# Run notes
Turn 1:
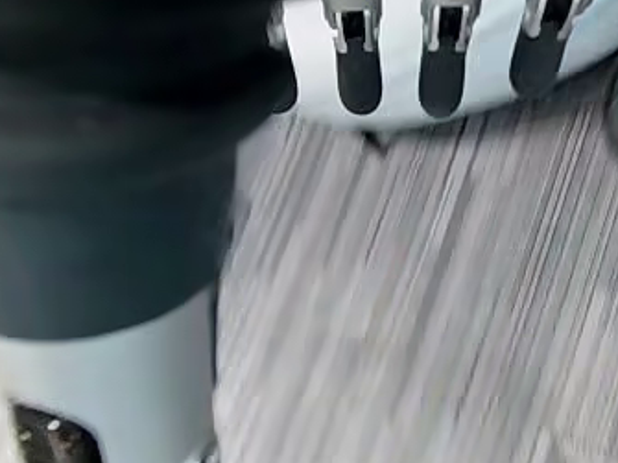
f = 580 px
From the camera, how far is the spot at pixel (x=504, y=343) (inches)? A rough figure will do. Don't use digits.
thirty inches
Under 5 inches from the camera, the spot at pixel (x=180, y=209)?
yes
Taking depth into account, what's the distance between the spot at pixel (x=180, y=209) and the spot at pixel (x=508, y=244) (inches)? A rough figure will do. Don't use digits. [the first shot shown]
thirty-two inches
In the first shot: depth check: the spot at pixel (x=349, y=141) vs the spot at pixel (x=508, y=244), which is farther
the spot at pixel (x=349, y=141)
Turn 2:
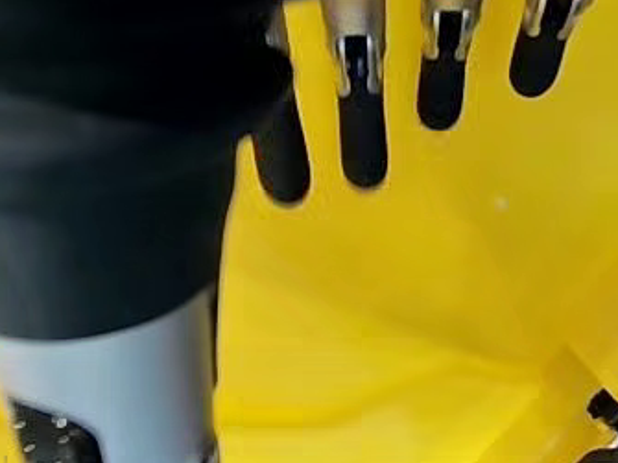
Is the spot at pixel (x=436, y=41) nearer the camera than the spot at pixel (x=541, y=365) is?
yes
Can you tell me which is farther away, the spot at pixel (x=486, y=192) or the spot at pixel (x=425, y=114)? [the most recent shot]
the spot at pixel (x=486, y=192)
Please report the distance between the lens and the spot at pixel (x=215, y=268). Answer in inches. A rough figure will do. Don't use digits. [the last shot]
three inches
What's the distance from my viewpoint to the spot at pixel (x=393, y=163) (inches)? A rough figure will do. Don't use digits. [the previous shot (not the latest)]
forty-two inches
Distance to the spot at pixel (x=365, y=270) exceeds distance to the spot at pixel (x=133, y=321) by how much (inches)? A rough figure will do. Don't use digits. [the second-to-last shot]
thirty-eight inches
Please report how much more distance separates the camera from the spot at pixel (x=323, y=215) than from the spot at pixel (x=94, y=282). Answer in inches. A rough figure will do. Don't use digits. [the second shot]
five inches
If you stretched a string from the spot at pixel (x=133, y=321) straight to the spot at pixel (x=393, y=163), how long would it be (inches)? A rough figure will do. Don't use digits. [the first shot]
forty inches
